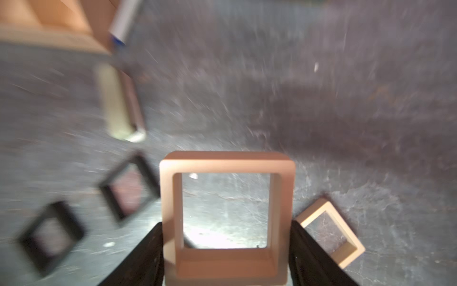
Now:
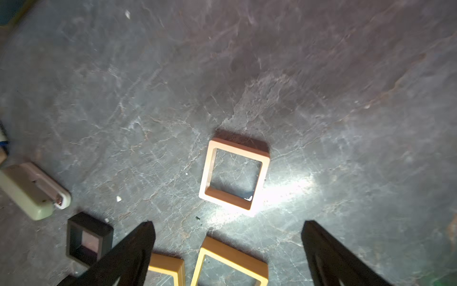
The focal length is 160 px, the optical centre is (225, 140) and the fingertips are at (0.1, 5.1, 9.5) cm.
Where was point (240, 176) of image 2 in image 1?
[320, 241]
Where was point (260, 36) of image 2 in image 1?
[397, 162]
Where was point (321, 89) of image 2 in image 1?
[415, 226]
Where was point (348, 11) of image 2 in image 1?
out of view
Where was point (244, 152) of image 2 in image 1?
[349, 231]
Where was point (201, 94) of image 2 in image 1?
[331, 160]
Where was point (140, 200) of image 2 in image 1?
[215, 192]
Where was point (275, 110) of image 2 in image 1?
[377, 215]
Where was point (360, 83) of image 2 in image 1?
[441, 243]
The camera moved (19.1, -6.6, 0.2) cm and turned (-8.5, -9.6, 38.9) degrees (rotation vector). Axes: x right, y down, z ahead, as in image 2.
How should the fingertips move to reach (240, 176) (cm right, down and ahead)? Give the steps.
Same point in image 1: (320, 241)
Lens distortion: small
With the camera's turn undone = (320, 241) rotated by (8.5, 9.6, -38.9) degrees = (394, 128)
Shift in x = 394 - 240 = 154 px
Pixels from centre = 394 - 225 = 169 px
Depth = (focal length · move right - pixels from centre · move ahead) / shift = (160 · 19.1 - 169 · 0.2) / 154 = (3056 - 33.8) / 154 = 3022.2 / 154 = 19.6 cm
Right of the camera ≈ 1.9 cm
Down from the camera ≈ 4.1 cm
Offset = (right, down, depth) - fingertips = (1.9, 4.1, 19.6) - (0.1, 5.1, 9.5) = (1.8, -1.0, 10.1) cm
Is that point where the fingertips would close? no
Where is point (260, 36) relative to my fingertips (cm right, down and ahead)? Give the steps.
Same point in image 1: (397, 162)
Lens distortion: small
With the camera's turn undone = (397, 162) rotated by (8.5, 9.6, -38.9) degrees = (436, -14)
Shift in x = 436 - 260 = 176 px
Pixels from centre = 436 - 225 = 211 px
Depth = (focal length · move right - pixels from centre · move ahead) / shift = (160 · 19.1 - 211 · 0.2) / 176 = (3056 - 42.2) / 176 = 3013.8 / 176 = 17.1 cm
Right of the camera ≈ 3.8 cm
Down from the camera ≈ -10.4 cm
Offset = (right, down, depth) - fingertips = (3.8, -10.4, 17.1) - (0.1, 5.1, 9.5) = (3.7, -15.5, 7.6) cm
Is that point where the fingertips would close? no
